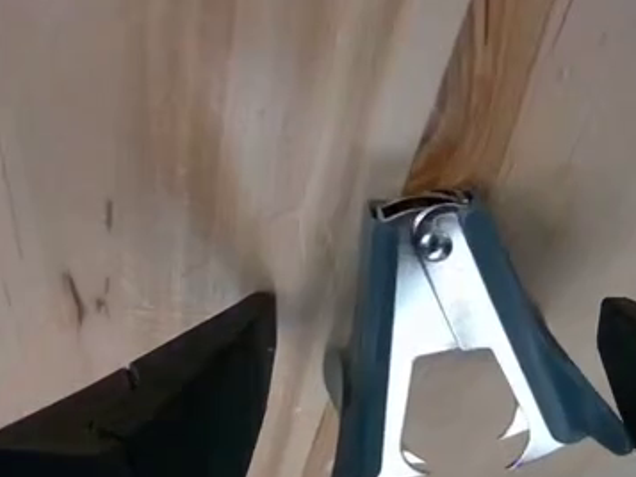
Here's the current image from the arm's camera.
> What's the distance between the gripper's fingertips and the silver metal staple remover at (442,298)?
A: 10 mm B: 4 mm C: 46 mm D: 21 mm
D
